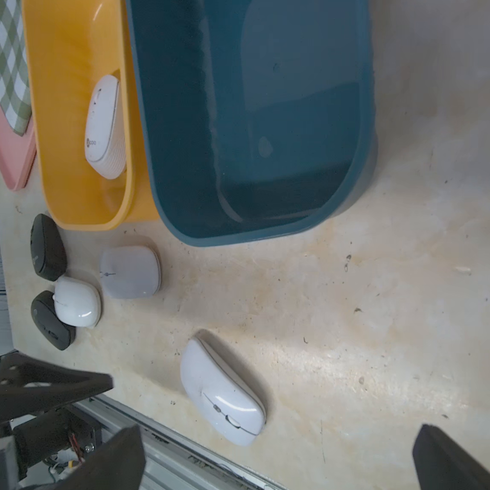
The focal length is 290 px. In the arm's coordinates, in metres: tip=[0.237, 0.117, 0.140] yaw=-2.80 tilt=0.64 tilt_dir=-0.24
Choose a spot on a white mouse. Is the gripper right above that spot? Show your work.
White mouse: pixel (103, 126)
Where the gripper would land: (378, 324)
Gap right in the picture: about -0.271 m
Gap up in the picture: about 0.155 m
Picture right, in the arm's axes = (cos(yaw), sin(yaw)) = (cos(-2.80), sin(-2.80)) = (-0.942, -0.335)
Picture up, in the arm's axes = (-sin(yaw), cos(yaw)) = (0.335, -0.942)
Move = gap right * picture right + gap up * picture up = -0.271 * (-0.942, -0.335) + 0.155 * (0.335, -0.942) = (0.307, -0.055) m
Goal = tip + move = (0.237, 0.117) + (0.307, -0.055) = (0.544, 0.062) m
Distance to move = sqrt(0.307^2 + (-0.055)^2) = 0.312 m
Lined up (within 0.02 m)? 0.312 >= 0.02, so no
